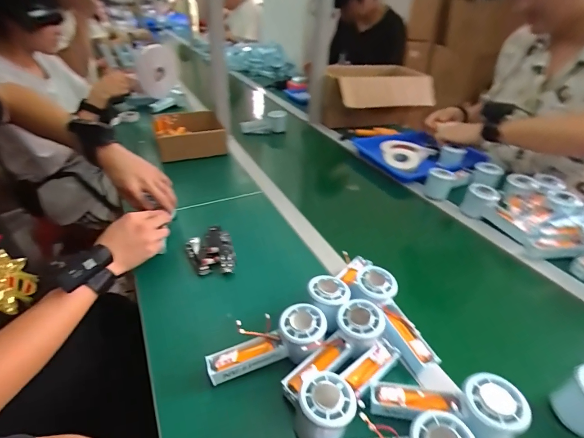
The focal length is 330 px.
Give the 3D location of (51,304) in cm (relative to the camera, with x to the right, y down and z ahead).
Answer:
(-31.9, 11.3, 44.0)

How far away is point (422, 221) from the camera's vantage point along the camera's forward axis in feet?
4.563

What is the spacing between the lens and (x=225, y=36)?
2.154 meters

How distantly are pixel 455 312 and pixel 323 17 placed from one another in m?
1.278

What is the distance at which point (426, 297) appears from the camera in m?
1.527

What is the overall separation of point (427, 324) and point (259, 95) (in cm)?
169.8

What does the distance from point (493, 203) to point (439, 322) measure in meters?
0.965

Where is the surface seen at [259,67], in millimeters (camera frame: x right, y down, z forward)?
(-193, -899, 1966)

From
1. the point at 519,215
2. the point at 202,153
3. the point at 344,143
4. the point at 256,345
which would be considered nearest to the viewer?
the point at 256,345

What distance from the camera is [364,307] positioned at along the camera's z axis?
436 mm

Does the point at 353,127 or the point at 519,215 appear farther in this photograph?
the point at 353,127

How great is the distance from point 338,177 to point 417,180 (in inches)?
22.06

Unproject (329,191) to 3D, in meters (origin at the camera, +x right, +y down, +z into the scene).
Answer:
(0.165, -0.121, 1.474)

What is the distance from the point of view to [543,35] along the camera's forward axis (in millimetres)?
854

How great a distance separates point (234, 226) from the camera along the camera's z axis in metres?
0.746

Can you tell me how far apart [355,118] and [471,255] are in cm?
71.8

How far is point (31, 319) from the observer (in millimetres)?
424

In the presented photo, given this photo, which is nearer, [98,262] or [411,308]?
[98,262]

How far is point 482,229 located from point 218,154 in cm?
70.9

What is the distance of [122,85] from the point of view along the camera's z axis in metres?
1.051

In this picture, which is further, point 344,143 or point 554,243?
point 344,143

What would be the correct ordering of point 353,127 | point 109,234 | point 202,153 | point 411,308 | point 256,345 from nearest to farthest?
1. point 256,345
2. point 109,234
3. point 202,153
4. point 353,127
5. point 411,308

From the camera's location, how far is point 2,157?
1.094 m
